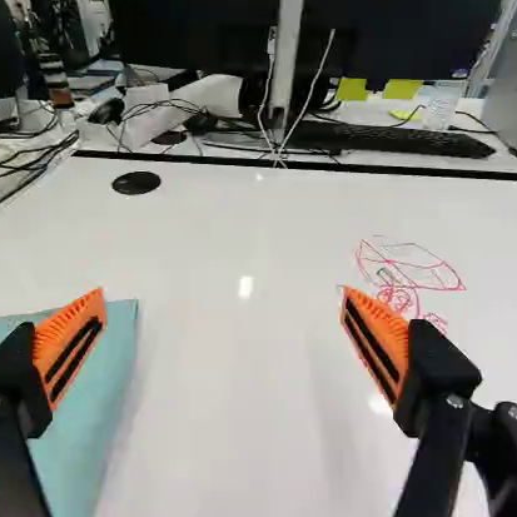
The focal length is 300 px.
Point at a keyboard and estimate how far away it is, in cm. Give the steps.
Pixel: (314, 134)
Endpoints: (295, 134), (492, 148)
Span in the image = √((492 - 295)² + (148 - 134)²) = 197 px
Physical span ≈ 41.4 cm
Depth = focal length × physical span / span in the image = 300 × 41.4 / 197 = 63.0 cm
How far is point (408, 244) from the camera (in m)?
0.419
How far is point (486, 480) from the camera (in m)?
0.100
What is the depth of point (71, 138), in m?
0.804
